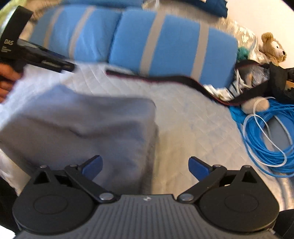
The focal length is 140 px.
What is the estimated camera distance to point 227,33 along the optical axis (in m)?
0.480

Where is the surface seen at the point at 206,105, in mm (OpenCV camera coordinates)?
(222, -69, 462)

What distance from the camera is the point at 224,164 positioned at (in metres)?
0.257

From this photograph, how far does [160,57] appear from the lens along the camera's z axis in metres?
0.536

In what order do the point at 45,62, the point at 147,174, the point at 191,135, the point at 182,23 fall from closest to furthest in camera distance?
the point at 45,62 < the point at 147,174 < the point at 191,135 < the point at 182,23

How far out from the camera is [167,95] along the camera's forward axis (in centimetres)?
45.9

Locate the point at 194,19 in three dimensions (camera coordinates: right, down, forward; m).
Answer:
(0.260, -0.560, 0.532)

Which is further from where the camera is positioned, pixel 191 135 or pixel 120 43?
pixel 120 43

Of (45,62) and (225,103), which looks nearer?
(45,62)

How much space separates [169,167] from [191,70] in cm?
46.1

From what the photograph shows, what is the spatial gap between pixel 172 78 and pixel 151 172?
41.9cm

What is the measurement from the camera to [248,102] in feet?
1.440

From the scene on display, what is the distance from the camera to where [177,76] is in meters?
0.526

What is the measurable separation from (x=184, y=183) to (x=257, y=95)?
50.6 centimetres

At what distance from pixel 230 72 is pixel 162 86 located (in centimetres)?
34.4

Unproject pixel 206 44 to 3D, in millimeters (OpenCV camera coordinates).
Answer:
(269, -355, 488)

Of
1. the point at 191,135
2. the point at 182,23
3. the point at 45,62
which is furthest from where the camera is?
the point at 182,23

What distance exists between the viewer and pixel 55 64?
0.487ft

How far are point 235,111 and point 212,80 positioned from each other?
170 millimetres

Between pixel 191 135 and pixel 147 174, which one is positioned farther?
pixel 191 135

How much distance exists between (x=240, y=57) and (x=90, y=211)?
0.763m

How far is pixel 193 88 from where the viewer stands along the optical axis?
0.524 meters

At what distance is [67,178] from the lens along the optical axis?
0.241 feet
